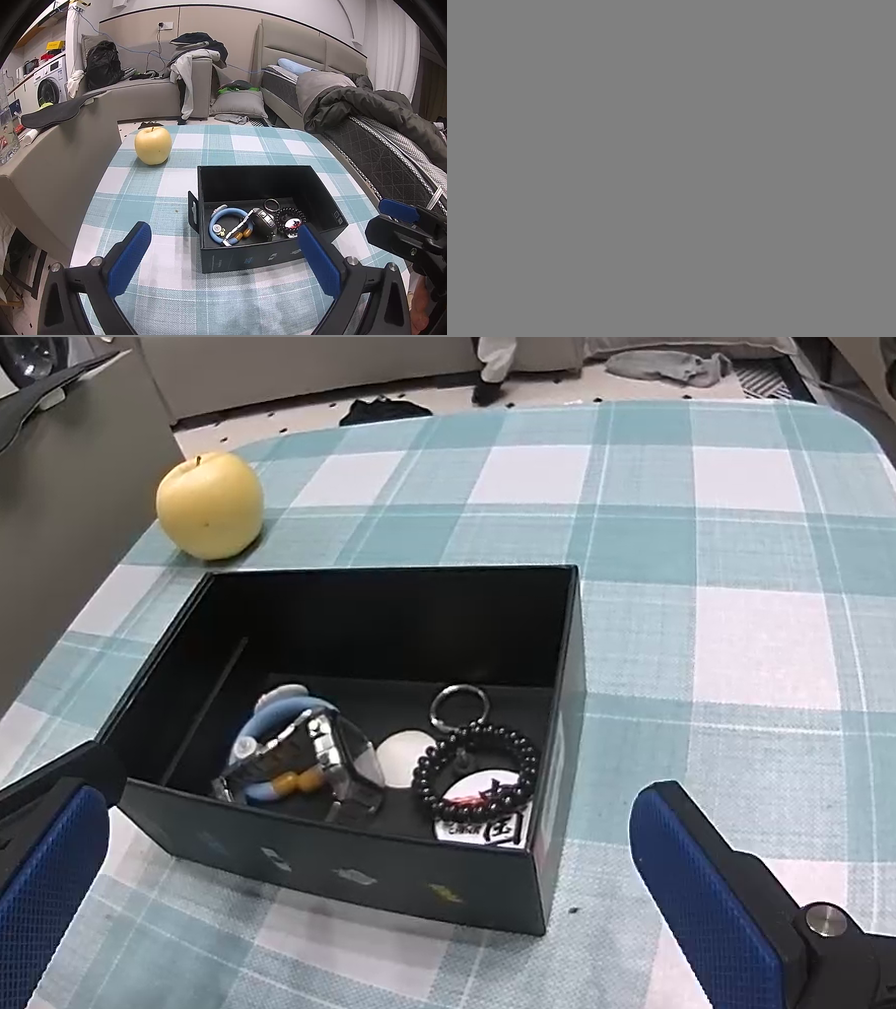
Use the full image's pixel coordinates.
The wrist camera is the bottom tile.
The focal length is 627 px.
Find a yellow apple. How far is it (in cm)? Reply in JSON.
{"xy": [210, 505], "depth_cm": 39.9}
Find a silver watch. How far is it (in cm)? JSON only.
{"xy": [322, 762], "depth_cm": 22.9}
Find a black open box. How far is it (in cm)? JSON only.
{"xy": [355, 873], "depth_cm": 19.5}
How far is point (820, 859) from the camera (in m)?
0.174
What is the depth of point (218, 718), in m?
0.294
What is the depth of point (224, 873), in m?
0.250
